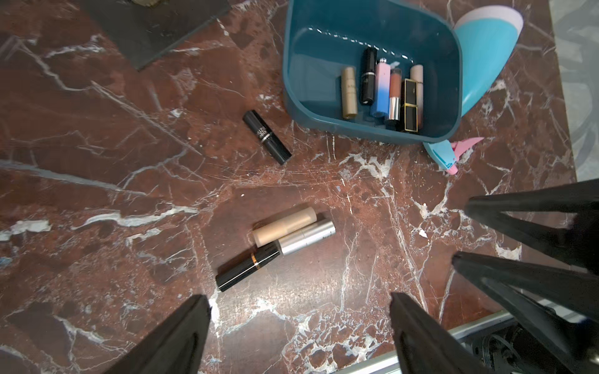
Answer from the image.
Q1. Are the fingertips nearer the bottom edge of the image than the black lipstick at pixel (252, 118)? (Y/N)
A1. Y.

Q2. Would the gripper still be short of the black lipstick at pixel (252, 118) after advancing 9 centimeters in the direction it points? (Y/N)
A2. Y

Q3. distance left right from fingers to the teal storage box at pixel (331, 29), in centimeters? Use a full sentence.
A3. Measured left/right from the fingertips, the teal storage box at pixel (331, 29) sits 4.9 centimeters right.

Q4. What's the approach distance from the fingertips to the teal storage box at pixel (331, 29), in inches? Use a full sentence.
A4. The axial distance from the jaws to the teal storage box at pixel (331, 29) is 12.0 inches.

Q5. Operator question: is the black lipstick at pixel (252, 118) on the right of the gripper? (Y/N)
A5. N

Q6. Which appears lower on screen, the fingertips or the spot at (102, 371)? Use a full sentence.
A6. In the picture, the spot at (102, 371) appears lower than the fingertips.

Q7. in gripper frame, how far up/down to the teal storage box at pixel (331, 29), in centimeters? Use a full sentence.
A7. The gripper's vertical error to the teal storage box at pixel (331, 29), expressed in its own frame, is 14.1 centimeters up.

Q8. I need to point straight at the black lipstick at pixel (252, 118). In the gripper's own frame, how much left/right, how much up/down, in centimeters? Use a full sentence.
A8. The in-plane displacement from the gripper axis to the black lipstick at pixel (252, 118) amounts to 5.7 centimeters left and 4.0 centimeters up.

